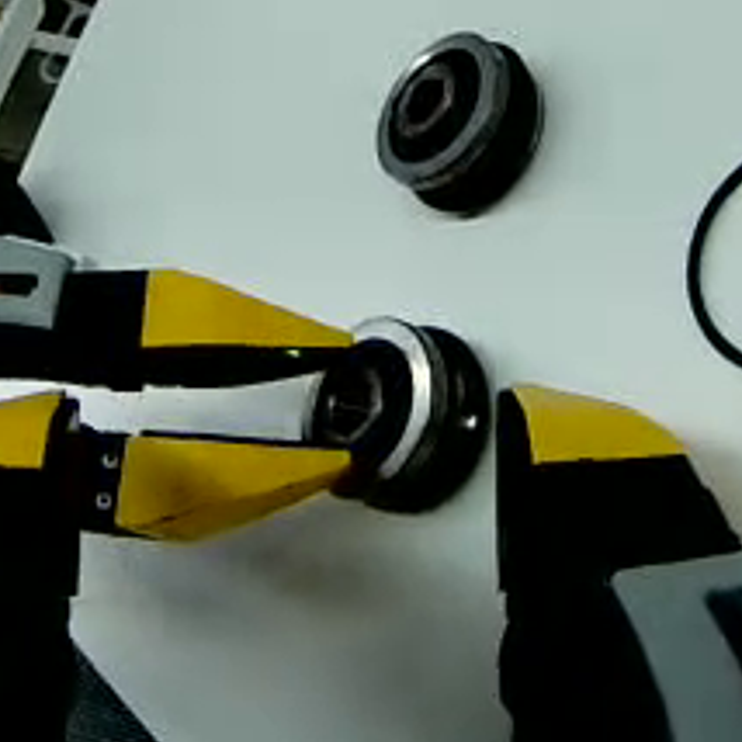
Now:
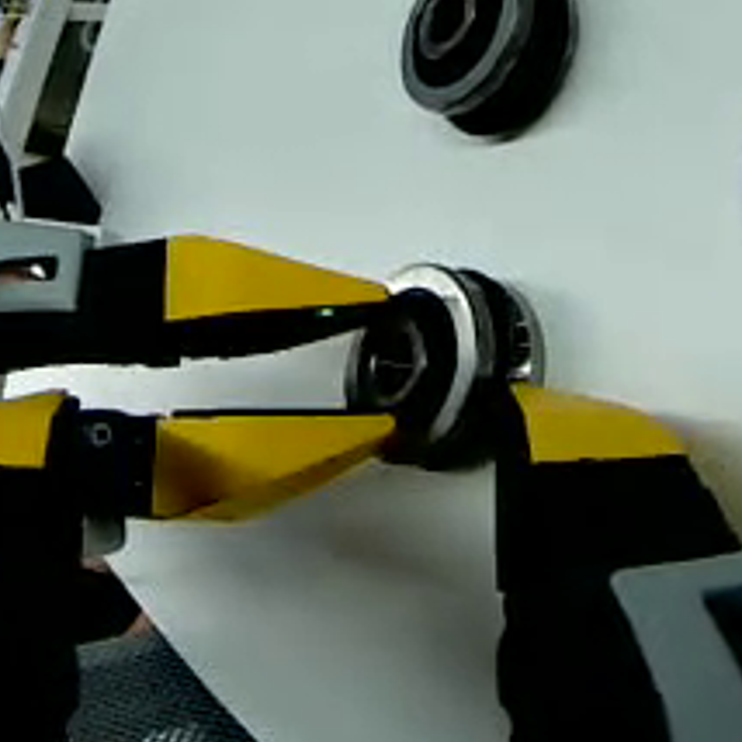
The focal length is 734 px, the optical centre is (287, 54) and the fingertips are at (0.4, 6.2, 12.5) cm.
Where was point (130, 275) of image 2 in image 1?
[108, 300]
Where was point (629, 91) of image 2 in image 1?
[585, 181]
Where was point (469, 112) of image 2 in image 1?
[437, 188]
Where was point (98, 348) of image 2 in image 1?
[67, 366]
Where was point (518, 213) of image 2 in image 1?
[476, 281]
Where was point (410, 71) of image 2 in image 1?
[385, 145]
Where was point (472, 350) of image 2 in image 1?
[427, 399]
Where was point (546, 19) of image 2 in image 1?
[516, 111]
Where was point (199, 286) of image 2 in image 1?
[176, 316]
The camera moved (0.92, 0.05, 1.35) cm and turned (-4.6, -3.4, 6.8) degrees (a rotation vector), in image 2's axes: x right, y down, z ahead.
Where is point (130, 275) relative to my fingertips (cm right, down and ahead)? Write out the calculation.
In image 1: (108, 300)
Lens distortion: large, but it has little effect on this depth
Without the rotation = (108, 300) rotated by (4.6, 3.4, -6.8) degrees = (183, 250)
Shift in x = 183 − 130 = 53 px
Pixels from centre = 183 − 287 = -104 px
Depth = (focal length × move right − pixels from centre × move ahead) ÷ shift = (734 × 0.92 − (-104) × 1.35) ÷ 53 = (675.28 − (-140.4)) ÷ 53 = 815.68 ÷ 53 = 15.4 cm
Right of the camera ≈ -3.5 cm
Down from the camera ≈ 4.9 cm
Offset = (right, down, depth) − fingertips = (-3.5, 4.9, 15.4) − (0.4, 6.2, 12.5) = (-3.9, -1.3, 2.9) cm
Would closing now pinch that exact spot? no
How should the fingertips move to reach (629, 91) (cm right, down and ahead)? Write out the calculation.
In image 1: (585, 181)
Lens distortion: too large to triangulate
Depth by eye ≈ 13.1 cm
Right of the camera ≈ 6.6 cm
Down from the camera ≈ 0.7 cm
Offset = (right, down, depth) − fingertips = (6.6, 0.7, 13.1) − (0.4, 6.2, 12.5) = (6.2, -5.5, 0.6) cm
Would closing now pinch that exact spot? no
